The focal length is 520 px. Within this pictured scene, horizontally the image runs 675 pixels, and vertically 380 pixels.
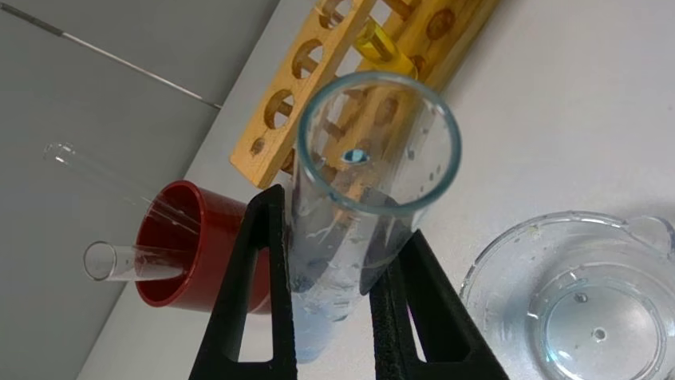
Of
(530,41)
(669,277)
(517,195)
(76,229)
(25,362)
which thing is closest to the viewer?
(669,277)

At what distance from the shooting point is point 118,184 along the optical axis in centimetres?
47.4

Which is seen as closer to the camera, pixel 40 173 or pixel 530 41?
pixel 530 41

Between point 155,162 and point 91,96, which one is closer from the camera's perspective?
point 91,96

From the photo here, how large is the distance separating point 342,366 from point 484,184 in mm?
137

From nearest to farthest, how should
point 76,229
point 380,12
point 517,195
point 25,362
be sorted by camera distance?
1. point 517,195
2. point 380,12
3. point 76,229
4. point 25,362

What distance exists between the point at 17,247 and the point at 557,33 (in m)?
0.459

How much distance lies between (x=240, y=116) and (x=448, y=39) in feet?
0.709

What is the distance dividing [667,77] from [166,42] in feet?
1.178

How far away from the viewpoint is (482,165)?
11.61 inches

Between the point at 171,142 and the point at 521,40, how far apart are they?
0.323 metres

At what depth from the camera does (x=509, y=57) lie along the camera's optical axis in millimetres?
304

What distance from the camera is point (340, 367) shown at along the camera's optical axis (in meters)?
0.315

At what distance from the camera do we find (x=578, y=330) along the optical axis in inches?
9.37

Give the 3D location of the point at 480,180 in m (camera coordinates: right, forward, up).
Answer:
(0.077, 0.292, 0.005)

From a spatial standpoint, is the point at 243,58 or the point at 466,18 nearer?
the point at 466,18

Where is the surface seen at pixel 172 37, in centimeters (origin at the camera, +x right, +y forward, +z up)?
(-14.4, 44.1, 13.2)

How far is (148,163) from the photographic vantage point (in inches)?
19.01

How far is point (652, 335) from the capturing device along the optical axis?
0.723ft

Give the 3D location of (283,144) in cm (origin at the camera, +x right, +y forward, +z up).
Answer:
(-2.9, 27.3, 2.4)

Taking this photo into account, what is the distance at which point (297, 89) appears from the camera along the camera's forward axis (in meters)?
0.276

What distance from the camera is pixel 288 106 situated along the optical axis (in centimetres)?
28.4

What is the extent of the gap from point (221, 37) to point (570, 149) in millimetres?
318
